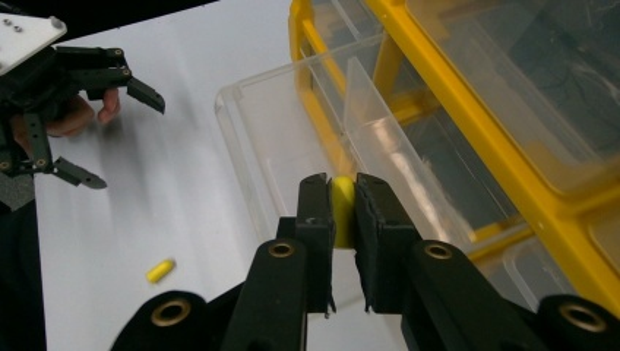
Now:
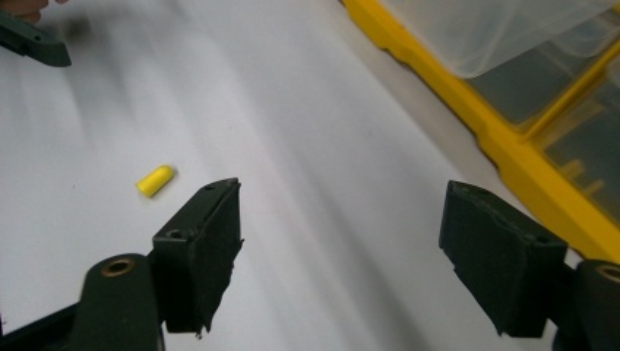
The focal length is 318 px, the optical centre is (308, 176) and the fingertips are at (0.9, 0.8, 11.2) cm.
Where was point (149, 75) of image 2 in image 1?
[164, 177]
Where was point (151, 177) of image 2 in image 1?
[156, 269]
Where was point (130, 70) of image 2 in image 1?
[151, 170]
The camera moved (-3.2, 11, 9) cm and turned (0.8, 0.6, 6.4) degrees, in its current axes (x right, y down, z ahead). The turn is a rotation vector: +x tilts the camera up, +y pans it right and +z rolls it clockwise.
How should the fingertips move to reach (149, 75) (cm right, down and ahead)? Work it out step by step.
Same point in image 1: (164, 177)
Lens distortion: small
Corrected for the turn = (164, 177) rotated by (-0.8, -0.6, -6.4) degrees = (161, 198)
Parallax in y = 198 - 75 = 123 px
Pixels from centre = 198 - 176 = 22 px
Depth = (focal length * move down - pixels from centre * move ahead) / parallax = (318 * 11 - 22 * 9) / 123 = (3498 - 198) / 123 = 3300 / 123 = 26.8 cm
Right of the camera = (x - centre x) * depth / focal length = (149 - 308) * 26.8 / 318 = -13.4 cm
Down from the camera = (y - centre y) * depth / focal length = (75 - 176) * 26.8 / 318 = -8.5 cm
From the fingertips = (right, down, depth) - fingertips = (-13.4, -8.5, 26.8) - (0.9, 0.8, 11.2) = (-14.3, -9.3, 15.6) cm
Is that point where the fingertips would close? no
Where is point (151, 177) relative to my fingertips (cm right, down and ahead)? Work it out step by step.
Same point in image 1: (156, 269)
Lens distortion: small
Corrected for the turn = (156, 269) rotated by (-0.8, -0.6, -6.4) degrees = (163, 291)
Parallax in y = 291 - 177 = 114 px
Pixels from centre = 291 - 176 = 115 px
Depth = (focal length * move down - pixels from centre * move ahead) / parallax = (318 * 11 - 115 * 9) / 114 = (3498 - 1035) / 114 = 2463 / 114 = 21.6 cm
Right of the camera = (x - centre x) * depth / focal length = (151 - 308) * 21.6 / 318 = -10.7 cm
Down from the camera = (y - centre y) * depth / focal length = (177 - 176) * 21.6 / 318 = 0.1 cm
From the fingertips = (right, down, depth) - fingertips = (-10.7, 0.1, 21.6) - (0.9, 0.8, 11.2) = (-11.6, -0.7, 10.4) cm
Is that point where the fingertips would close? no
